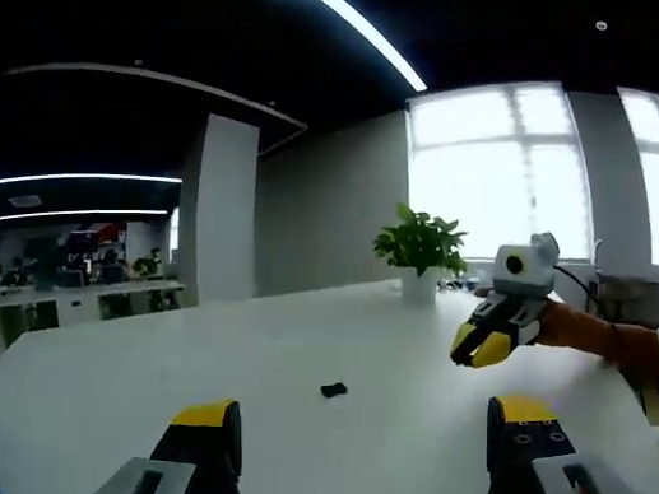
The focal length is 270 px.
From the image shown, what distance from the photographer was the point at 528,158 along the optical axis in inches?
72.15

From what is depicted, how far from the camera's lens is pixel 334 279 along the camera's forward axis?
3.004 meters

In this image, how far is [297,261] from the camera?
11.106 feet

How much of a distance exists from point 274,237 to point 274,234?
3.5 cm

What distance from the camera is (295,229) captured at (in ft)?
11.255

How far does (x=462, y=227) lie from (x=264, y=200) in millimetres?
2746

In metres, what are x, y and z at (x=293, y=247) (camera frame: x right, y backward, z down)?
(-0.456, -3.439, 0.005)

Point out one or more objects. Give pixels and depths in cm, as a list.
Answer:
- broad white tabletop (319, 340): 52.1 cm

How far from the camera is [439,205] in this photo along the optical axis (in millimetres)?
2392

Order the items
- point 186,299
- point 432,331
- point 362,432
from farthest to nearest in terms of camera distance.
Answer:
point 186,299
point 432,331
point 362,432

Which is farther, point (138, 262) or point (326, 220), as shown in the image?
point (138, 262)

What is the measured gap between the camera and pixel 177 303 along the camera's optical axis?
2.883 m

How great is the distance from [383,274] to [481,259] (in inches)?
38.19

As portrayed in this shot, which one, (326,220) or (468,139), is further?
(326,220)

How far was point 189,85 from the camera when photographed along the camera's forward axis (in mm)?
2040

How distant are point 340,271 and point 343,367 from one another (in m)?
2.579

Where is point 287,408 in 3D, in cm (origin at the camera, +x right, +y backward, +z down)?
(-5.2, -26.5, 18.0)

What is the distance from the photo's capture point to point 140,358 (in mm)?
382
